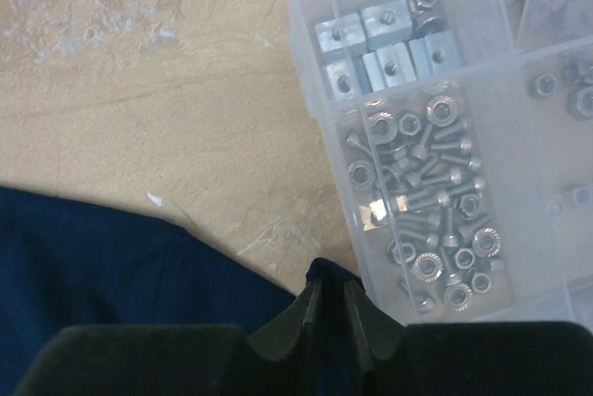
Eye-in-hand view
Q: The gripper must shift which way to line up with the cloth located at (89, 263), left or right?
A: Left
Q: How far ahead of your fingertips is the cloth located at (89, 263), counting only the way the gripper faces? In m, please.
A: 0.011 meters
